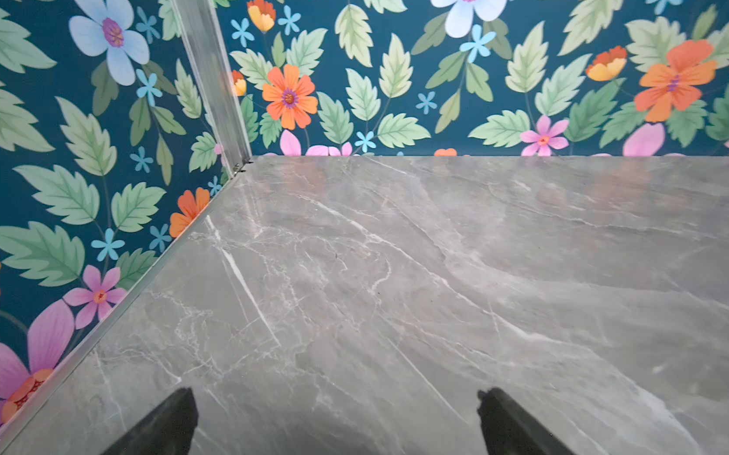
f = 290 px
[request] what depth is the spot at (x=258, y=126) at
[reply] 486mm
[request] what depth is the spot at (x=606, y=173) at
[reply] 378mm
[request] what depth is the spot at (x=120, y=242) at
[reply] 309mm
